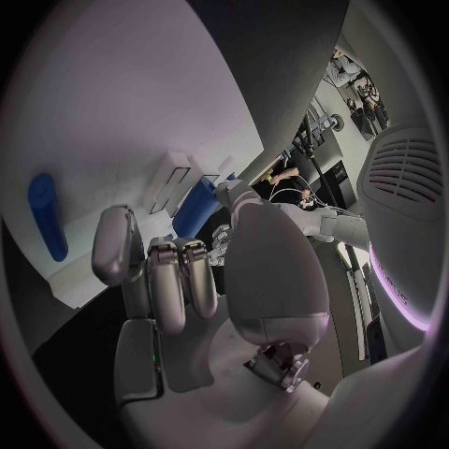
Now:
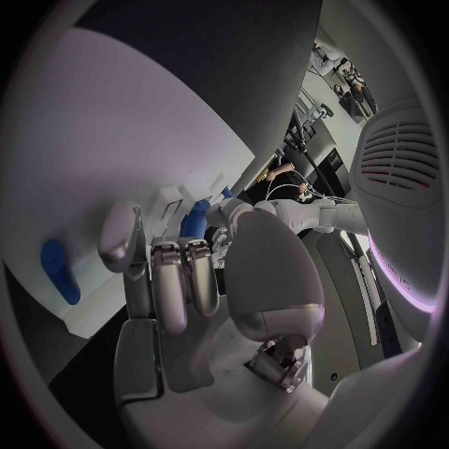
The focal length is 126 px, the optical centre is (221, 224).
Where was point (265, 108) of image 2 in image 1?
[281, 99]
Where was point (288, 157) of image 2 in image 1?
[294, 161]
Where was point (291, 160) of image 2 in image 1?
[297, 164]
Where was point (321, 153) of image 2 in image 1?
[327, 163]
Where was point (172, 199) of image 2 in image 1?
[180, 164]
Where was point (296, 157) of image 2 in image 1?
[303, 162]
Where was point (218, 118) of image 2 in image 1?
[237, 90]
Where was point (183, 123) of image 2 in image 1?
[204, 82]
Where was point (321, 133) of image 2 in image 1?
[329, 143]
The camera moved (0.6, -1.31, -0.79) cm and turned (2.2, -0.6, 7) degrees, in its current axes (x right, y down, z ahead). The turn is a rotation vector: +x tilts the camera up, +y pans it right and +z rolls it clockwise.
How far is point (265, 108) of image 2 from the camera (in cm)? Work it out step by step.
In image 1: (281, 99)
Lens distortion: too large to triangulate
Depth ≈ 14.1 cm
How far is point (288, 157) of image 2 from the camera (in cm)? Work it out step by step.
In image 1: (294, 161)
Lens distortion: too large to triangulate
Depth ≈ 124.4 cm
